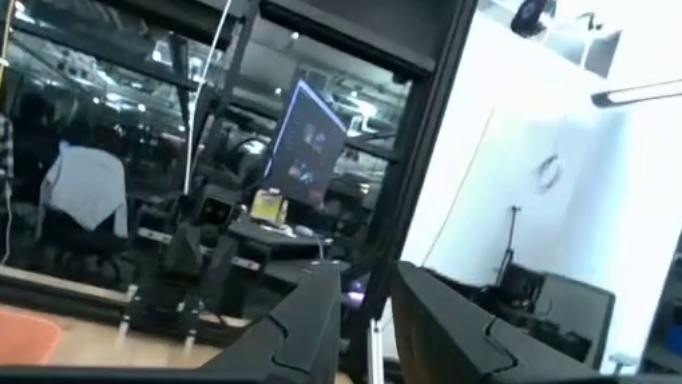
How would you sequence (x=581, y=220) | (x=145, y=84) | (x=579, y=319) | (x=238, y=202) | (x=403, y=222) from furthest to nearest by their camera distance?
1. (x=145, y=84)
2. (x=581, y=220)
3. (x=579, y=319)
4. (x=403, y=222)
5. (x=238, y=202)

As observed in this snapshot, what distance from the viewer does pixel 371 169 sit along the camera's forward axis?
121.15 inches

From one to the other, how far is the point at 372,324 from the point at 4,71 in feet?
10.439

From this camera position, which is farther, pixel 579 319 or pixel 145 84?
pixel 145 84

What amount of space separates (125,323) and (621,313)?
2357 millimetres

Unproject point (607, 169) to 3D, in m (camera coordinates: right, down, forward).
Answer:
(1.452, -0.122, 2.451)

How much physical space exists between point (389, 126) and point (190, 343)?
2643 millimetres

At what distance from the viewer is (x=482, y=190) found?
2.421m

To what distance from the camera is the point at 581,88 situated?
256.0cm

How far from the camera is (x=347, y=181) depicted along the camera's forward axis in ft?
9.642

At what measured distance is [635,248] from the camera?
7.425ft

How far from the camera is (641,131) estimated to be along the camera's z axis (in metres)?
2.399

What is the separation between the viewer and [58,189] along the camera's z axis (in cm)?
290.9

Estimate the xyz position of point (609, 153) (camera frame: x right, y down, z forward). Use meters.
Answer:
(1.468, -0.211, 2.469)

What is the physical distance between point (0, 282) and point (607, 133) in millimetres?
2789

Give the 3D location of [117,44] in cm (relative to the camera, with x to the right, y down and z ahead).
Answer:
(-160.6, -105.4, 301.5)

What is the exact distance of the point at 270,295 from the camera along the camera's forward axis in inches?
51.53

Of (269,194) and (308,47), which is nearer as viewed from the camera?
(269,194)

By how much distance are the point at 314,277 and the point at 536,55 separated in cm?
275.2

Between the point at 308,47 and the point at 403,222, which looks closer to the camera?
the point at 403,222

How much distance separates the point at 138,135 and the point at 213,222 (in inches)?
113.24

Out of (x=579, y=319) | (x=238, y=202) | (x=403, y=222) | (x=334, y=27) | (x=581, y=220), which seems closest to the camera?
(x=238, y=202)

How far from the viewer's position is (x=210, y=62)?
3.165 metres
